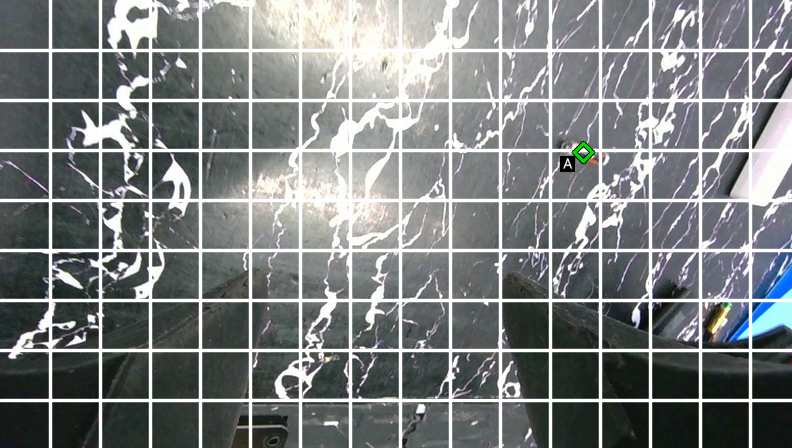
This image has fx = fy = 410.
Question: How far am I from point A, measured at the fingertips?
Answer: 0.210 metres.

